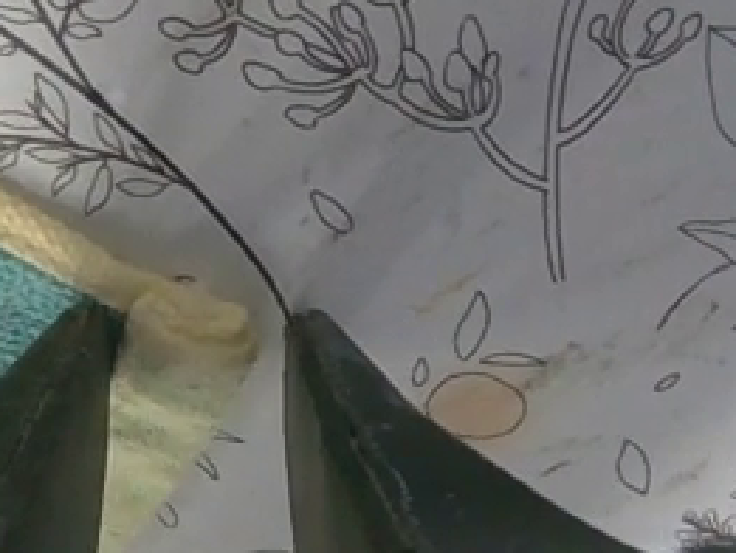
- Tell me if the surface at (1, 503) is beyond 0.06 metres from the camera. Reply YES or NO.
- YES
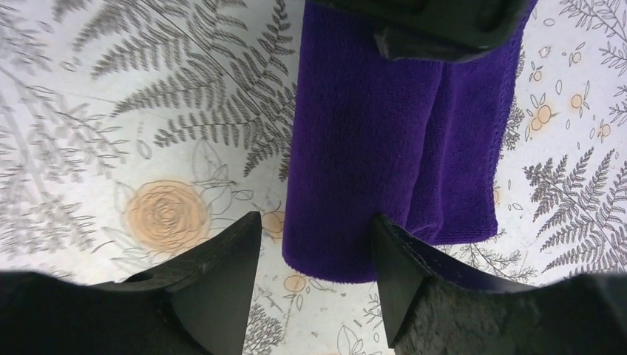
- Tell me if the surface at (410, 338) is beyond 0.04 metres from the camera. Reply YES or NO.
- YES
